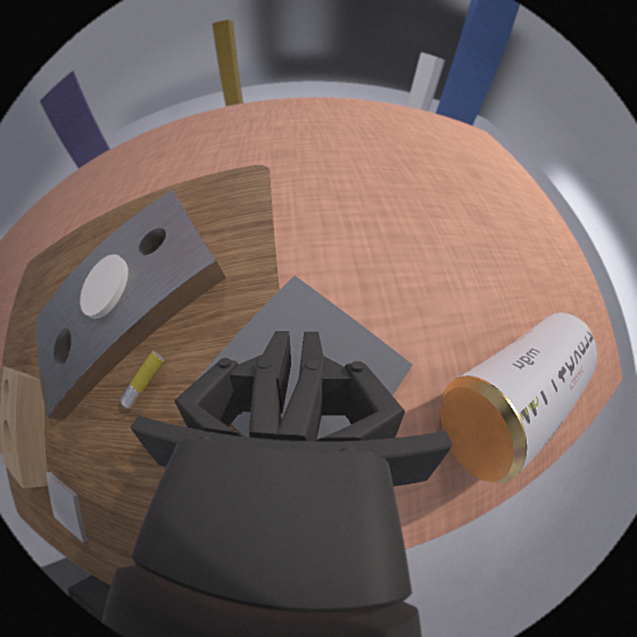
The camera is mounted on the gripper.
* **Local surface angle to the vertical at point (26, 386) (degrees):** 0
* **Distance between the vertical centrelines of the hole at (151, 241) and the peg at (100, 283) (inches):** 2
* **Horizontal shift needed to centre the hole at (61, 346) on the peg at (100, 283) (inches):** 3
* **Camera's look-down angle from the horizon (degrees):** 69
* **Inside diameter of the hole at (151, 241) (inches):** 1
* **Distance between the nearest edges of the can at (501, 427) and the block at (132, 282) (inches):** 6
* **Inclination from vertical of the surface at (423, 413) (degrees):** 90
